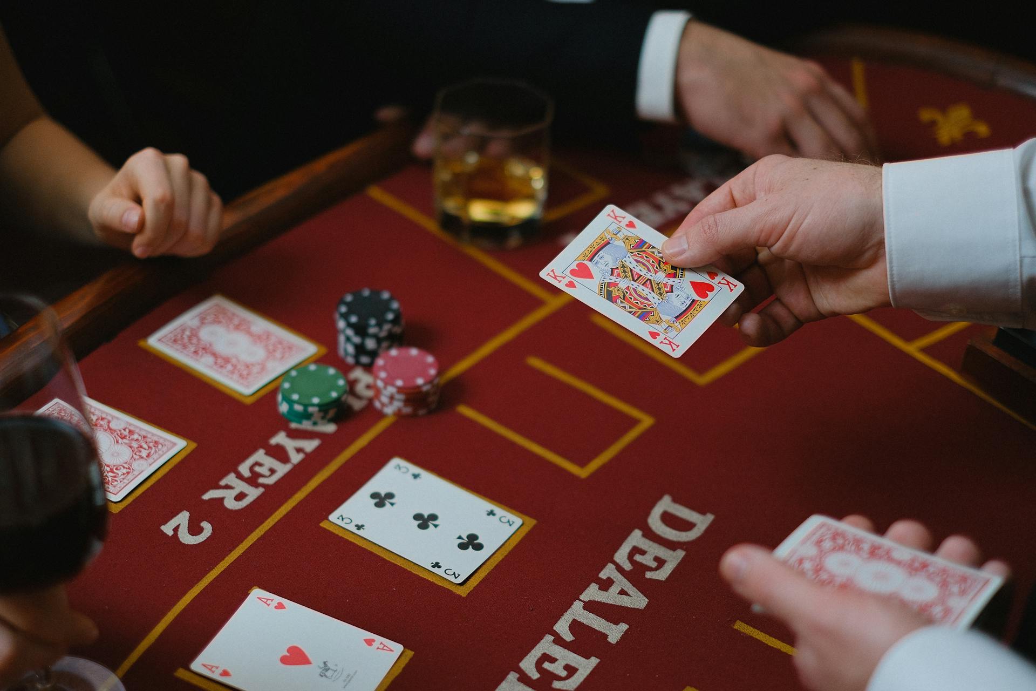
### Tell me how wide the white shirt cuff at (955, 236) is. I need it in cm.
8.6cm

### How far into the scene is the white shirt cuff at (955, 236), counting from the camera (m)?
0.731m

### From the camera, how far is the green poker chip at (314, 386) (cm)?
75.3cm

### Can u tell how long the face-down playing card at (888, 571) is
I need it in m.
0.095m

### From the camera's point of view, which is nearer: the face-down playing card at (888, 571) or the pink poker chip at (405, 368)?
the face-down playing card

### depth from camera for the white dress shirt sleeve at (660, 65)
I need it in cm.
98.9cm

